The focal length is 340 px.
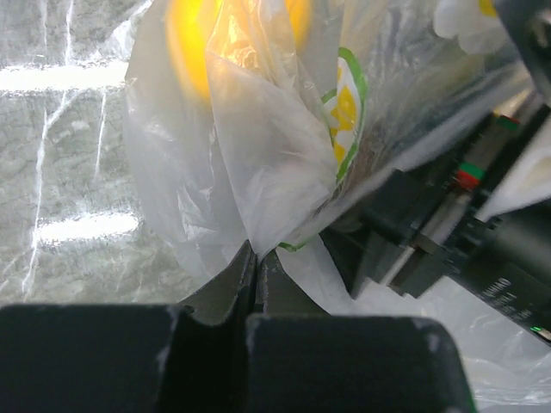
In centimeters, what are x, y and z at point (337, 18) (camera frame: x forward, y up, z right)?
(21.1, 12.0, 4.0)

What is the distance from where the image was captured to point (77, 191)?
0.663 ft

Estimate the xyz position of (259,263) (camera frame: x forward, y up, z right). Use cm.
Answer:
(12.1, -2.0, -0.5)

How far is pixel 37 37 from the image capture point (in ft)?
0.585

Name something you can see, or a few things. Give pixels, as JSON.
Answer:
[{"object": "plastic bag", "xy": [258, 163]}]

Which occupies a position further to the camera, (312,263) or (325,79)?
(312,263)

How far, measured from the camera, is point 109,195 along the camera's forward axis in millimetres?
207

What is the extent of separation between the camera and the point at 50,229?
0.667 feet

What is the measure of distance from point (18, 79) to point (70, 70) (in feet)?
0.087

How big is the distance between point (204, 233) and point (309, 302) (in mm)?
150

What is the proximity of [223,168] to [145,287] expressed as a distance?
0.098m

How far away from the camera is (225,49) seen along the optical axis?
7.70 inches

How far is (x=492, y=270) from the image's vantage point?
0.407ft

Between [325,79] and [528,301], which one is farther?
[325,79]

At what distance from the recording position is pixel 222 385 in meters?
0.062

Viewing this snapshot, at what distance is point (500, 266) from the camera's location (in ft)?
0.397

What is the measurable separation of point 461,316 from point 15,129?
36.2cm

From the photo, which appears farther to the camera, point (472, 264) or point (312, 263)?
point (312, 263)
